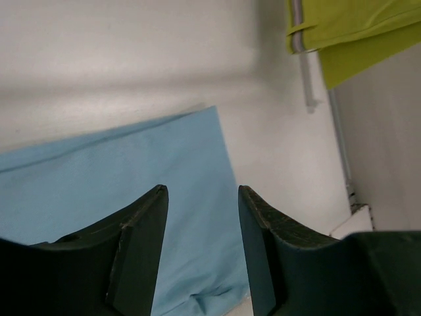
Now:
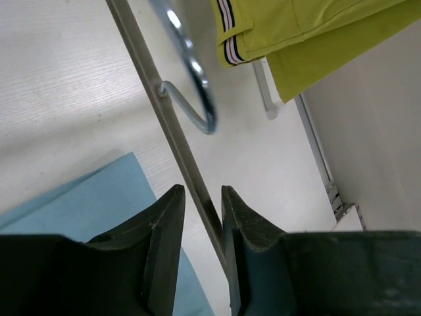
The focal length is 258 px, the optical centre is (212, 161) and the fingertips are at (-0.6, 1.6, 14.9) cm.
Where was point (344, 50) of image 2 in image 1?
[383, 50]
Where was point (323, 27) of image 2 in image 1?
[371, 30]
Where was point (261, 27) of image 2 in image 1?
[324, 24]
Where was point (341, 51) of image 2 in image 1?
[381, 50]
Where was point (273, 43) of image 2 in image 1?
[331, 37]
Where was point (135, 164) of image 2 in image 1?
[215, 117]
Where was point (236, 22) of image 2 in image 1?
[305, 19]
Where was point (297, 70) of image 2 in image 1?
[341, 64]
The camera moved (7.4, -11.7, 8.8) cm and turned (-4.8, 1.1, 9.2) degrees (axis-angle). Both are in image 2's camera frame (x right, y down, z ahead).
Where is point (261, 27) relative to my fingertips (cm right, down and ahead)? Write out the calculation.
In image 1: (324, 24)
Lens distortion: small
Corrected for the turn = (324, 24) rotated by (4.8, -1.1, -9.2) degrees = (298, -21)
Disparity in y = -21 − 27 = -48 px
Pixels from centre = -21 − 161 = -182 px
Depth = (focal length × move down − pixels from centre × move ahead) ÷ disparity = (258 × (-11.7) − (-182) × 8.8) ÷ (-48) = (-3018.6 − (-1601.6)) ÷ (-48) = -1417 ÷ (-48) = 29.5 cm
Right of the camera ≈ 5.7 cm
Down from the camera ≈ -15.5 cm
Offset = (right, down, depth) − fingertips = (5.7, -15.5, 29.5) − (-0.6, 1.6, 14.9) = (6.3, -17.1, 14.6) cm
Between the fingers? no
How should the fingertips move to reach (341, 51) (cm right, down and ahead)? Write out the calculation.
In image 1: (381, 50)
Lens distortion: small
Corrected for the turn = (381, 50) rotated by (4.8, -1.1, -9.2) degrees = (359, -2)
Disparity in y = -2 − 51 = -53 px
Pixels from centre = -2 − 161 = -163 px
Depth = (focal length × move down − pixels from centre × move ahead) ÷ disparity = (258 × (-11.7) − (-163) × 8.8) ÷ (-53) = (-3018.6 − (-1434.4)) ÷ (-53) = -1584.2 ÷ (-53) = 29.9 cm
Right of the camera ≈ 15.1 cm
Down from the camera ≈ -13.0 cm
Offset = (right, down, depth) − fingertips = (15.1, -13.0, 29.9) − (-0.6, 1.6, 14.9) = (15.7, -14.6, 15.0) cm
Between the fingers? no
